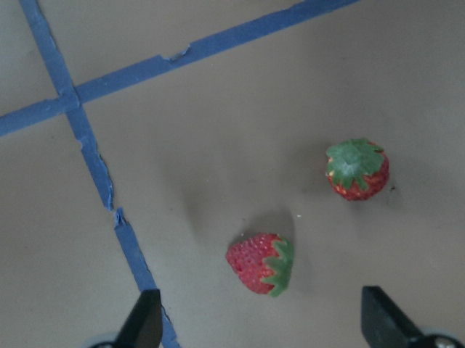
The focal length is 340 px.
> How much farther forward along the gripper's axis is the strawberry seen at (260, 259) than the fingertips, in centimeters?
1.0
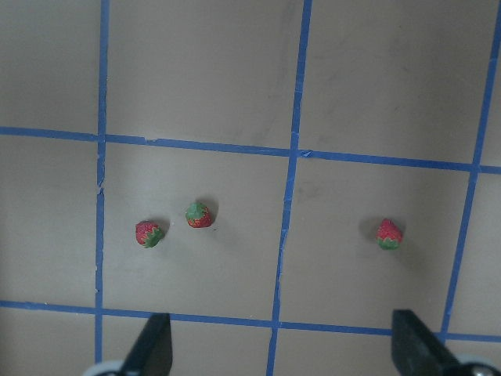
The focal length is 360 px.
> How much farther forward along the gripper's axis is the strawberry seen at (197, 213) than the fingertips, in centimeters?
28.7
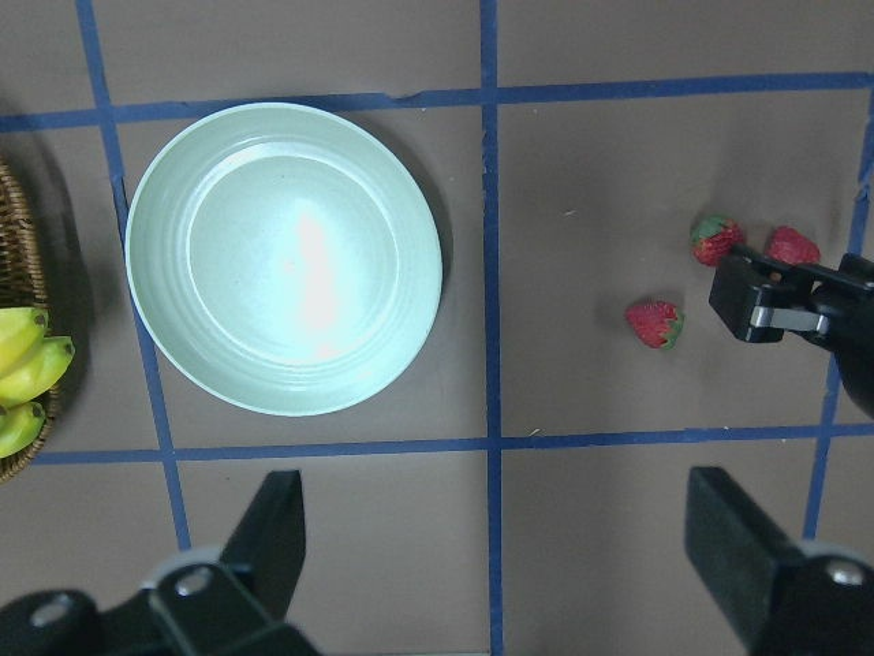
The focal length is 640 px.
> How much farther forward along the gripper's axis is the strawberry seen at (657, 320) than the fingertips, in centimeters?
25.6
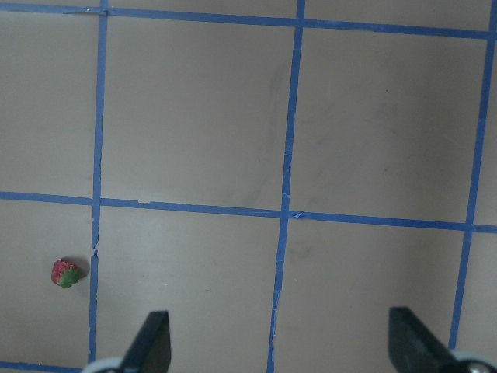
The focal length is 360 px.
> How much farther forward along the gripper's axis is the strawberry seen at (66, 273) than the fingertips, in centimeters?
28.4
